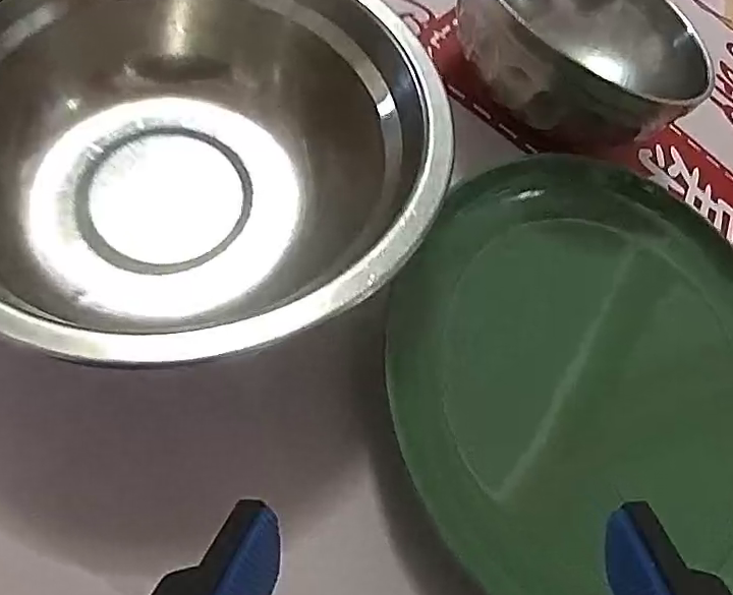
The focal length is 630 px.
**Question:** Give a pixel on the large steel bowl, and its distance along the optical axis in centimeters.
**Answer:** x=165, y=144, 20.1 centimetres

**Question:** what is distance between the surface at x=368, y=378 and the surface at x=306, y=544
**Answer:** About 5.1 centimetres

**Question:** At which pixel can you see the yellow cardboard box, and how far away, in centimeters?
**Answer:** Yellow cardboard box not found

